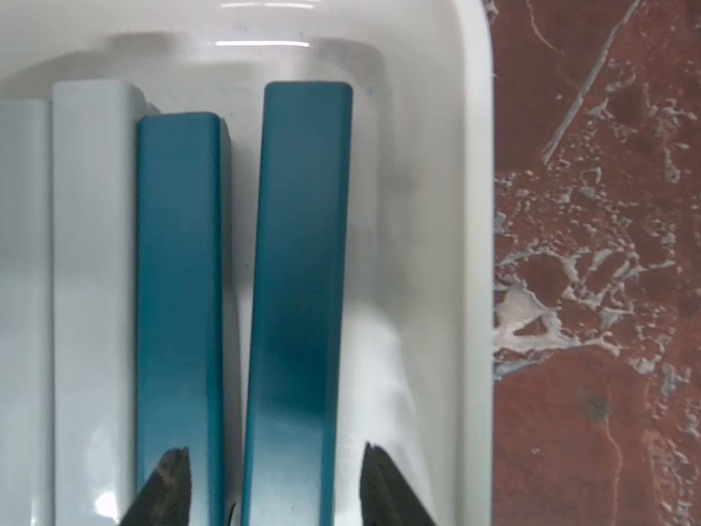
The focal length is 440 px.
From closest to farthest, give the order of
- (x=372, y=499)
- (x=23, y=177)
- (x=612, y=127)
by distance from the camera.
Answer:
(x=372, y=499), (x=23, y=177), (x=612, y=127)

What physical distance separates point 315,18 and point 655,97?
12.1cm

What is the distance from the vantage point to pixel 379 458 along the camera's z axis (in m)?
0.094

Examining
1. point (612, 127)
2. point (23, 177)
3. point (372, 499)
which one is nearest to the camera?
point (372, 499)

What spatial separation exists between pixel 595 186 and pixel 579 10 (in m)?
0.059

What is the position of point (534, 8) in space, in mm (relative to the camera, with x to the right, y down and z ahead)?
(65, -87, 167)

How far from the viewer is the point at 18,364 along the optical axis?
0.125 metres

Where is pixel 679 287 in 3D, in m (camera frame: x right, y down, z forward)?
(0.107, 0.006, 0.171)

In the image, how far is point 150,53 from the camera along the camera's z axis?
15.8 centimetres

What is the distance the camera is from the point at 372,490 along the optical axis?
3.56 inches

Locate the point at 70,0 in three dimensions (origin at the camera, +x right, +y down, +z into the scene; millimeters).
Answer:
(-96, -84, 130)

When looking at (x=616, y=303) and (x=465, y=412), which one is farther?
(x=616, y=303)

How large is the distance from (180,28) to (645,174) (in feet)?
0.568

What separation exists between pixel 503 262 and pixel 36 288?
0.516ft

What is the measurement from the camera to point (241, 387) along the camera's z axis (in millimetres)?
145

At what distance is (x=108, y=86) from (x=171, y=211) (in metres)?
0.042

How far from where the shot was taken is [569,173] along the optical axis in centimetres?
16.9

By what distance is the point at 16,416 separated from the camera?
0.126m

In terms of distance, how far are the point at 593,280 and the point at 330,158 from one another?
0.336ft

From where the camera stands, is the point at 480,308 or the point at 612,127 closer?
the point at 480,308

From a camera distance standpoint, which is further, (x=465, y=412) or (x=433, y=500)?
(x=433, y=500)

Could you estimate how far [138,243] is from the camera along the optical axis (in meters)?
0.128

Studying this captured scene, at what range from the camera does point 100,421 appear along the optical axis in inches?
5.00
